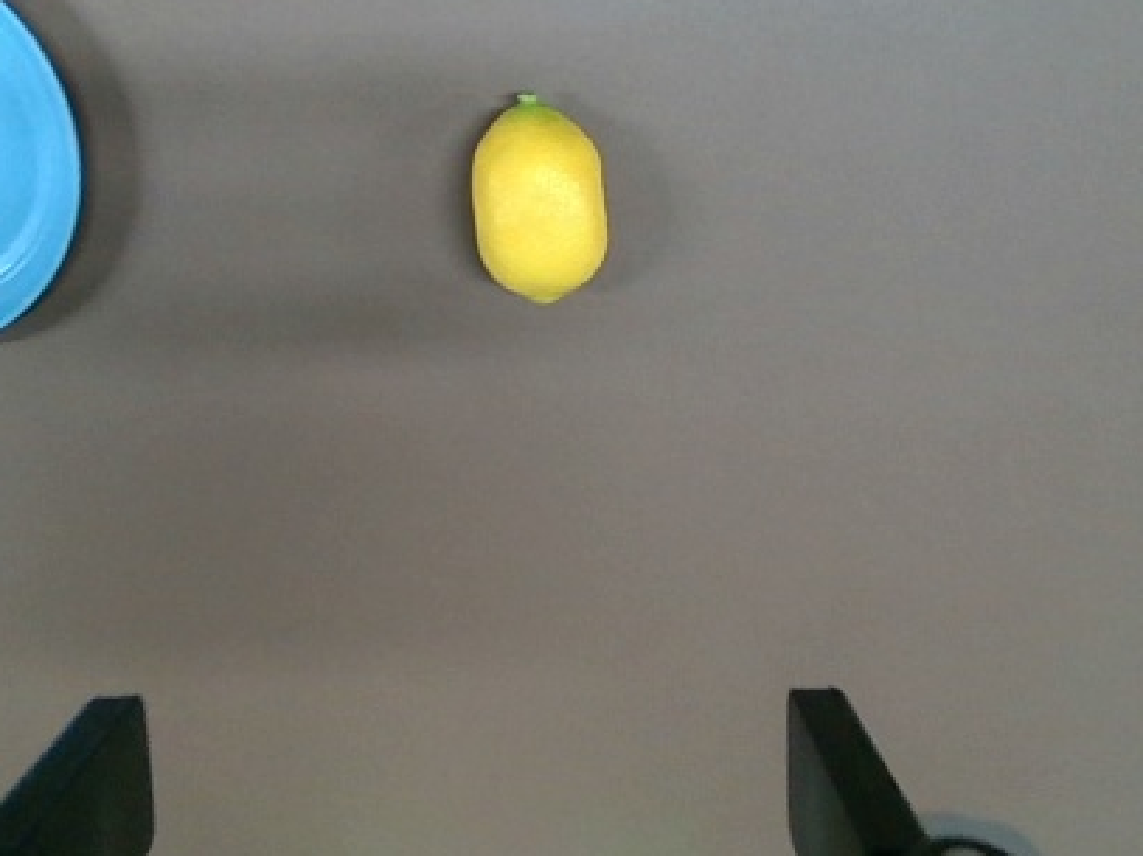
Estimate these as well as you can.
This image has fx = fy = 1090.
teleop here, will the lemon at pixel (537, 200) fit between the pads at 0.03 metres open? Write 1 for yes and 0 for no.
0

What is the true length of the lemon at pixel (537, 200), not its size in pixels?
Best guess, 0.090 metres.

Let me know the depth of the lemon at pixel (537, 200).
0.464 metres from the camera.

